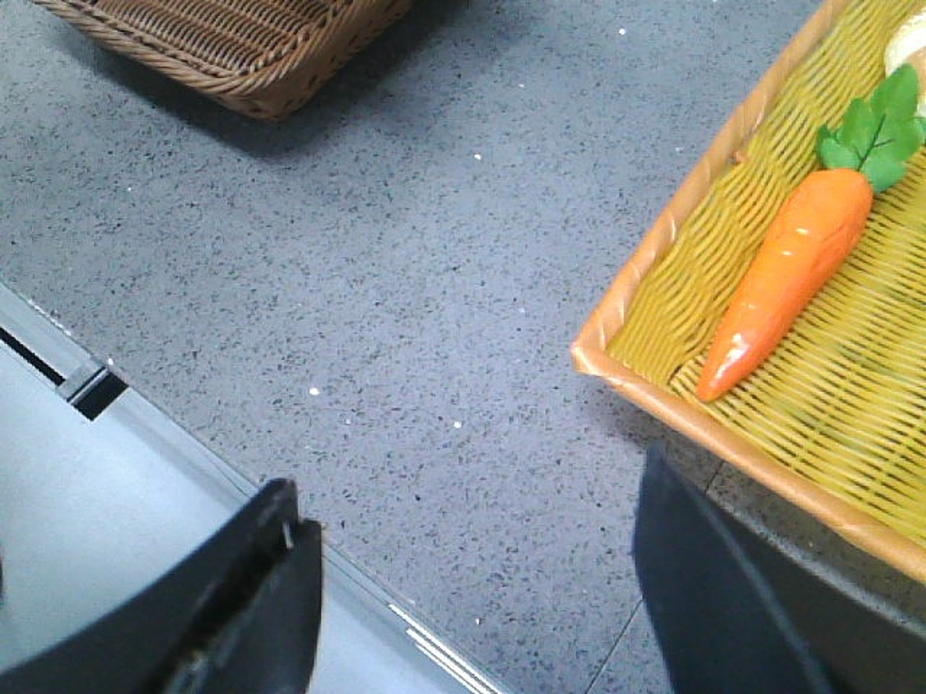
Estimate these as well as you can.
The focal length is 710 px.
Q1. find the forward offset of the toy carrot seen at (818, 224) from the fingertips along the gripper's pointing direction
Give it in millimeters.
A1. About 236 millimeters, forward only.

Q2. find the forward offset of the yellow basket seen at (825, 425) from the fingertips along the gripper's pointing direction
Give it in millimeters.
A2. About 190 millimeters, forward only.

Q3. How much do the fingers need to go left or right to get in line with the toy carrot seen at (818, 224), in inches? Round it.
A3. Looks like 6 inches to the right.

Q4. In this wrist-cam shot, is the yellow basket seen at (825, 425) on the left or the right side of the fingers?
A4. Easy: right.

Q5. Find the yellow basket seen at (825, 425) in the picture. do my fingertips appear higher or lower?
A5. In the picture, the fingertips appear lower than the yellow basket seen at (825, 425).

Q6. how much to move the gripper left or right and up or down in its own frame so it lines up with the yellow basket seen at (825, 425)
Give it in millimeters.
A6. You'd move 160 millimeters to the right and 82 millimeters down.

